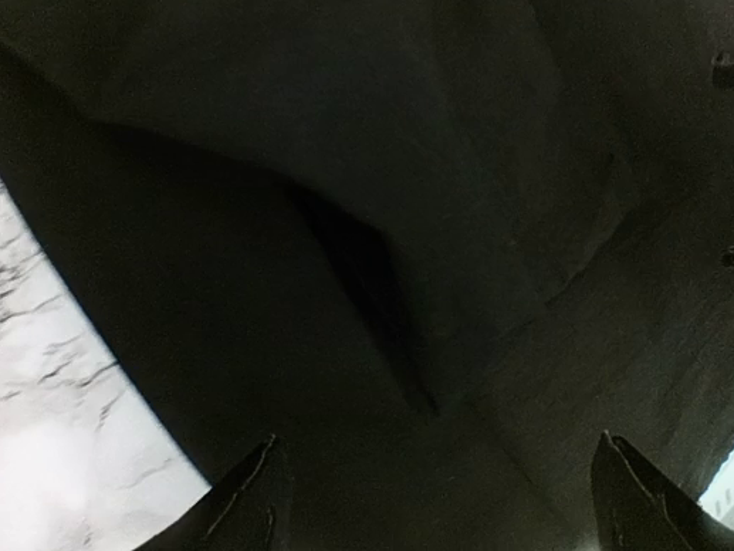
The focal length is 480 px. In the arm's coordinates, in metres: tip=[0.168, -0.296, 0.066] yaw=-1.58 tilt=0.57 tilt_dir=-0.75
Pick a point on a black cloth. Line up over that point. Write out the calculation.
Black cloth: pixel (430, 223)
Where the gripper would land: (378, 392)
Error right in the image ≈ 0.016 m
Error up in the image ≈ 0.051 m
Image right, in the arm's axes = (cos(yaw), sin(yaw)) = (cos(-1.58), sin(-1.58)) = (-0.009, -1.000)
Image up, in the arm's axes = (-sin(yaw), cos(yaw)) = (1.000, -0.009)
Move = error right * image right + error up * image up = 0.016 * (-0.009, -1.000) + 0.051 * (1.000, -0.009) = (0.051, -0.016) m
Goal = tip + move = (0.168, -0.296) + (0.051, -0.016) = (0.219, -0.312) m
Distance to move = sqrt(0.051^2 + (-0.016)^2) = 0.053 m
Lined up before moving (within 0.02 m)? 0.053 >= 0.02, so no
